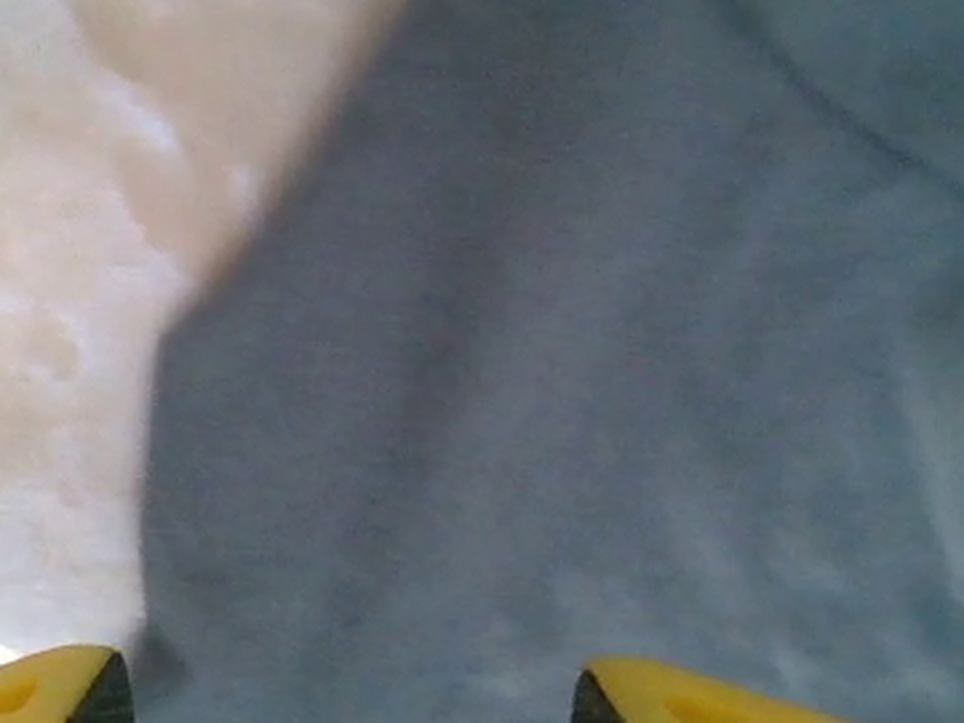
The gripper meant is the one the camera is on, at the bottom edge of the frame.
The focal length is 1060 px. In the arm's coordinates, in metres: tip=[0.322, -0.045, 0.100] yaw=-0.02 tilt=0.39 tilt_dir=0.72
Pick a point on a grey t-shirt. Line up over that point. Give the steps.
Grey t-shirt: at (725, 310)
Spot straight below the gripper: (207, 439)
Gap right in the picture: about 0.096 m
Gap up in the picture: about 0.016 m
Picture right, in the arm's axes = (cos(yaw), sin(yaw)) = (cos(-0.02), sin(-0.02)) = (1.000, -0.020)
Picture up, in the arm's axes = (-sin(yaw), cos(yaw)) = (0.020, 1.000)
Move = gap right * picture right + gap up * picture up = 0.096 * (1.000, -0.020) + 0.016 * (0.020, 1.000) = (0.096, 0.014) m
Target = tip + move = (0.322, -0.045) + (0.096, 0.014) = (0.418, -0.031) m
Length of the move = sqrt(0.096^2 + 0.014^2) = 0.097 m
Lined up before the move (within 0.02 m)? 0.097 >= 0.02, so no
